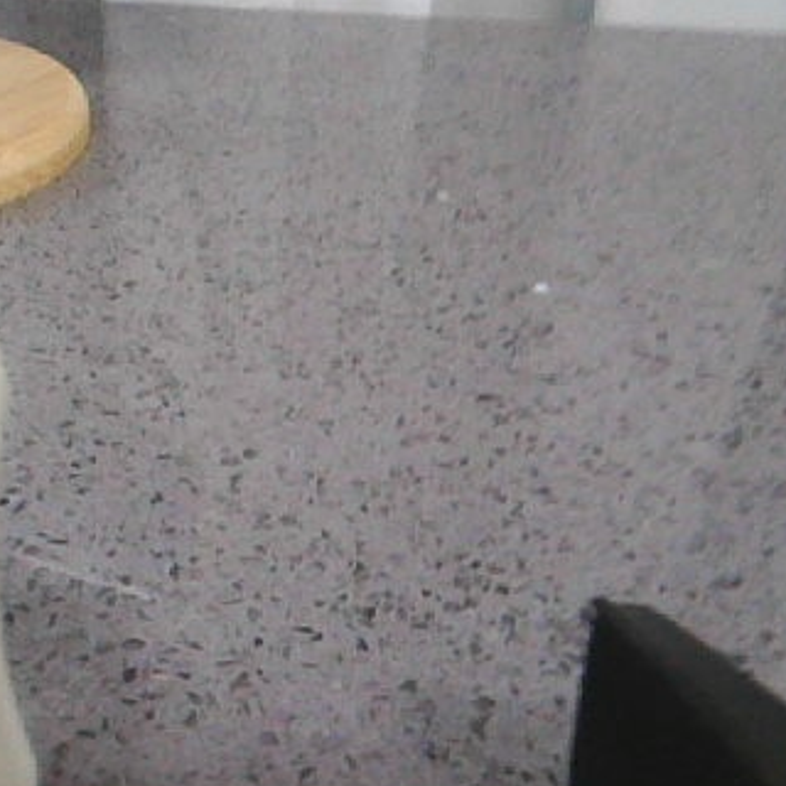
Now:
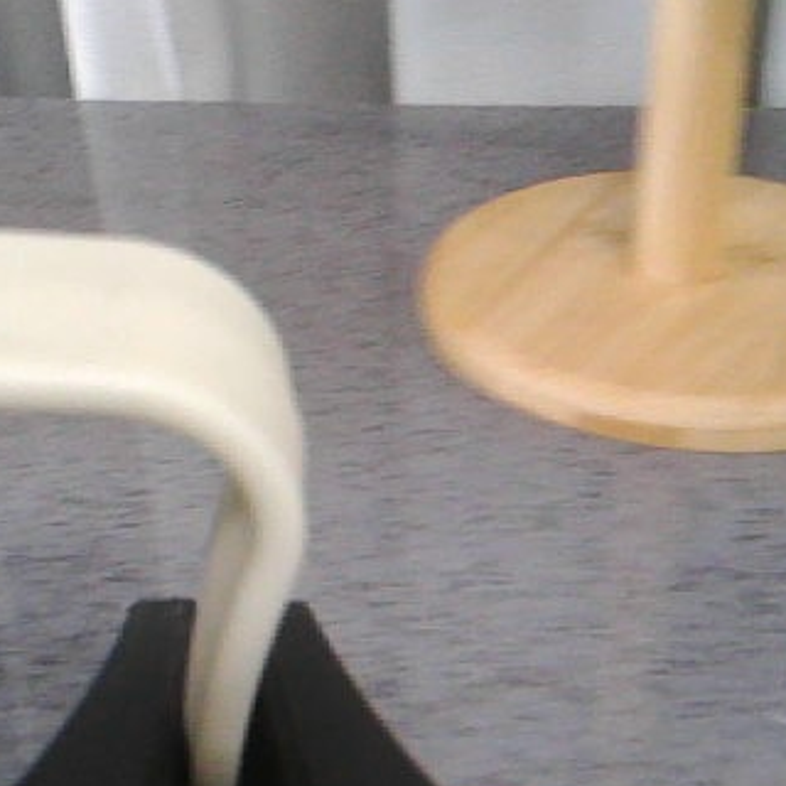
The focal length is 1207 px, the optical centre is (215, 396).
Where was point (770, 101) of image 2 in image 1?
out of view
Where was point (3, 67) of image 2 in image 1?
out of view
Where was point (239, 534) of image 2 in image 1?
moved
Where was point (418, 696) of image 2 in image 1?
out of view
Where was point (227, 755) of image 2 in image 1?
moved
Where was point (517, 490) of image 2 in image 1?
out of view
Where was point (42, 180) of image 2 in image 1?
out of view
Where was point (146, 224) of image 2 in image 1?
out of view
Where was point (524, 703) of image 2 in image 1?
out of view
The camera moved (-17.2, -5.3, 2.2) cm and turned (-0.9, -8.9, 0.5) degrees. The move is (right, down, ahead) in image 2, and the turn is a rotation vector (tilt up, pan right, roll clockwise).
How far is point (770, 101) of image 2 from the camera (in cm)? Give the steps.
Match in image 1: out of view, so can't triangulate
Estimated depth ≈ 43.9 cm
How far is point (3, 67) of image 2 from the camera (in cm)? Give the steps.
Match in image 1: out of view, so can't triangulate
Estimated depth ≈ 53.6 cm
